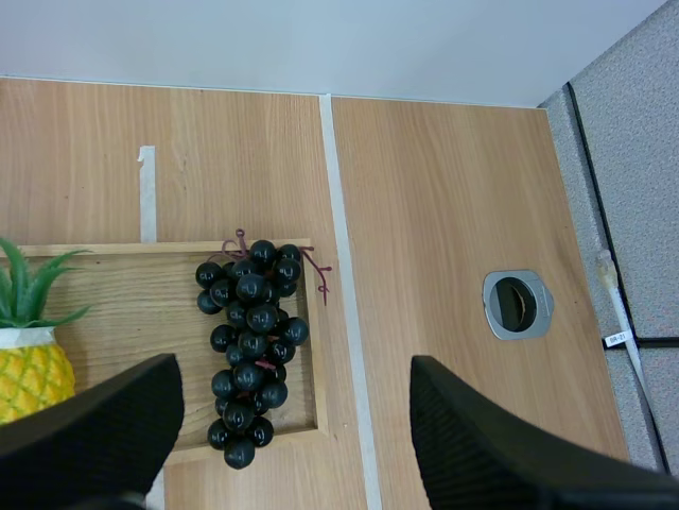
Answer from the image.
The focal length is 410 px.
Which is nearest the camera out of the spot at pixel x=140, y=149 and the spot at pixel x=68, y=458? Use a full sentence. In the comparison between the spot at pixel x=140, y=149 and the spot at pixel x=68, y=458, the closer to the camera is the spot at pixel x=68, y=458.
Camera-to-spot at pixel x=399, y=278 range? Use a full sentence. The spot at pixel x=399, y=278 sits 38.8 cm from the camera.
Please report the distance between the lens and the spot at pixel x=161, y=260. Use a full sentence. From the lens, the spot at pixel x=161, y=260 is about 32.8 cm away.
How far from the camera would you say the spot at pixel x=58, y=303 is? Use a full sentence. Relative to the camera, the spot at pixel x=58, y=303 sits at a depth of 30.3 cm.
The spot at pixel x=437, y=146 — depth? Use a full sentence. The distance from the camera to the spot at pixel x=437, y=146 is 43.2 cm.
